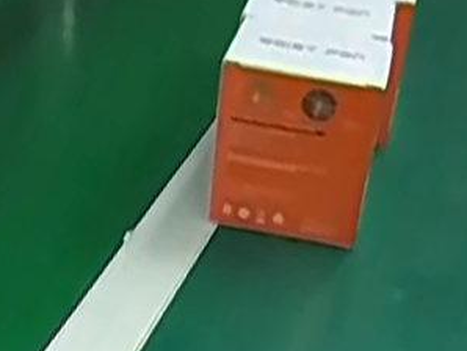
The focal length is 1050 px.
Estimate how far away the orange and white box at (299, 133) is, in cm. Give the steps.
Edges: (317, 37), (279, 236)
Real size: about 11.7 cm
Size in the image = sqrt((317 - 279)^2 + (236 - 37)^2) = 203 px
Distance = focal length * real size / size in the image = 1050 * 11.7 / 203 = 60.5 cm
